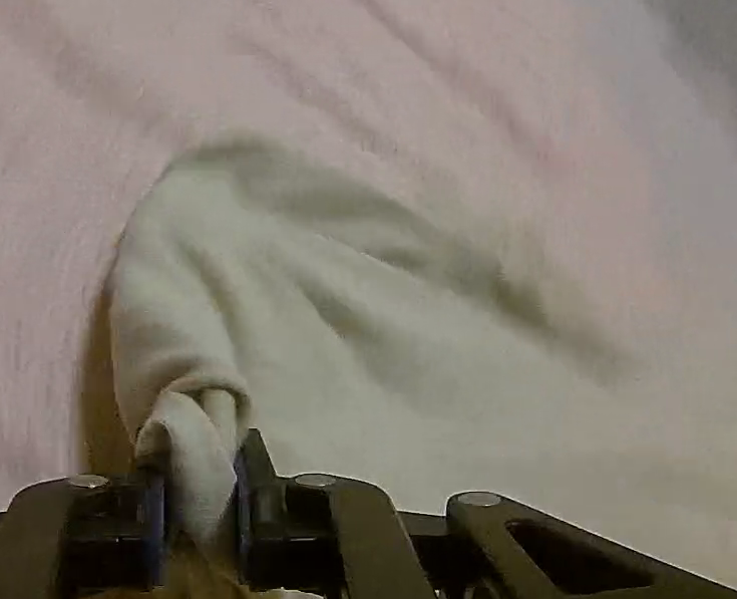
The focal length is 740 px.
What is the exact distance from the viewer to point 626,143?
0.473m

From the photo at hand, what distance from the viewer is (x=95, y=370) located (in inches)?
7.45

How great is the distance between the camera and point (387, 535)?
3.44 inches

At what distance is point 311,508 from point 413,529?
1.5 cm

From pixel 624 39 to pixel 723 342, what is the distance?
395mm

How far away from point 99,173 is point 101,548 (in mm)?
168

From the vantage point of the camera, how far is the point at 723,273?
0.429m

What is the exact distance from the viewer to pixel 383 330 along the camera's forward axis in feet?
0.737

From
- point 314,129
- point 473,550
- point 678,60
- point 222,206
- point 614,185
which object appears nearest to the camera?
point 473,550

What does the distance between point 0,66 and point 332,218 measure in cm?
12.8

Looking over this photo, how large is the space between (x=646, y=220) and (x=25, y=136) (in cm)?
33.1

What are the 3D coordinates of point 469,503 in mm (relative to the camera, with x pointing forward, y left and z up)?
(95, -14, -26)

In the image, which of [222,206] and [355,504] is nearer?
[355,504]

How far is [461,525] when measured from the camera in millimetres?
89

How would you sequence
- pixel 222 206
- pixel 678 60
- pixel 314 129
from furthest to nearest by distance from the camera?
pixel 678 60 > pixel 314 129 > pixel 222 206

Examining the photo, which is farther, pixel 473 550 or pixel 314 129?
pixel 314 129

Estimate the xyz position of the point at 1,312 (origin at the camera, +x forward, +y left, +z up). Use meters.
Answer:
(0.183, 0.097, -0.004)

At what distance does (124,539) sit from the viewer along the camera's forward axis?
8.7cm

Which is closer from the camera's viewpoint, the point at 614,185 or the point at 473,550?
the point at 473,550

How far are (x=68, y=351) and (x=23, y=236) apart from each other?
0.133ft

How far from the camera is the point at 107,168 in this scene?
9.07 inches

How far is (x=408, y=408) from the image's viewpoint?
21.8 cm

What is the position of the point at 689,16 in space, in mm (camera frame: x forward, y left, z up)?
(899, -453, 362)
